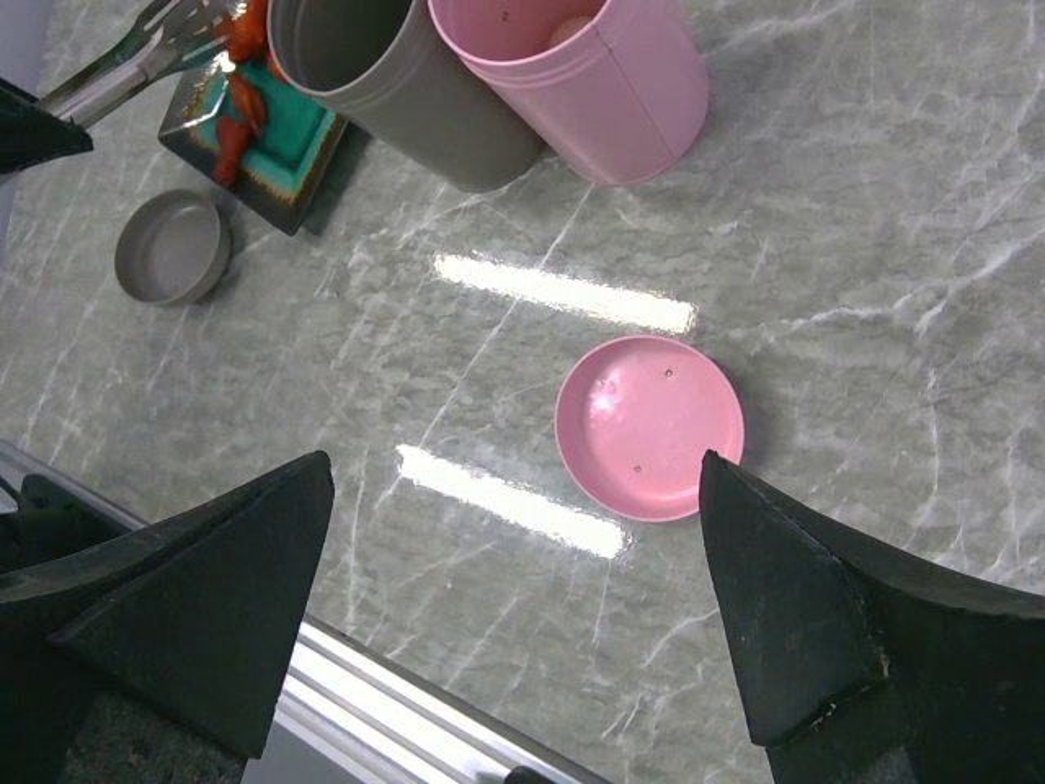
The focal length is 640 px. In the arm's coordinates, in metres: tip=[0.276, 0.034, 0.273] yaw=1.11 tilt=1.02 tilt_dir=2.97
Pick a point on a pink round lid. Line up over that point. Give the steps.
Pink round lid: at (644, 404)
Going straight down, the gripper lands at: (719, 448)
Error right in the image: about -0.042 m
Error up in the image: about 0.027 m
Image right, in the arm's axes = (cos(yaw), sin(yaw)) = (cos(1.11), sin(1.11)) = (0.445, 0.896)
Image up, in the arm's axes = (-sin(yaw), cos(yaw)) = (-0.896, 0.445)
Move = error right * image right + error up * image up = -0.042 * (0.445, 0.896) + 0.027 * (-0.896, 0.445) = (-0.043, -0.026) m
Goal = tip + move = (0.276, 0.034) + (-0.043, -0.026) = (0.233, 0.008) m
Distance to move = sqrt((-0.043)^2 + (-0.026)^2) = 0.050 m
Lined up to begin with (within 0.02 m)? 0.050 >= 0.02, so no
